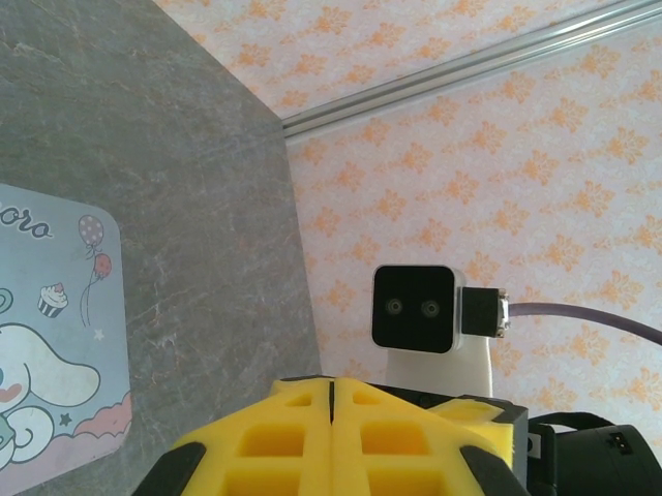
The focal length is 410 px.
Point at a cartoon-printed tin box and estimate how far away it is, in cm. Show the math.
Pixel: (65, 400)
Opposite edges: (65, 200), (65, 471)
Span in pixels = 471 − 200 = 271 px
True span ≈ 12.7 cm
Depth = focal length × true span ÷ span in pixels = 410 × 12.7 ÷ 271 = 19.2 cm
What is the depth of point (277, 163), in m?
0.688
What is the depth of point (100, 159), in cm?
33.0
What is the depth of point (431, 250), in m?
0.696
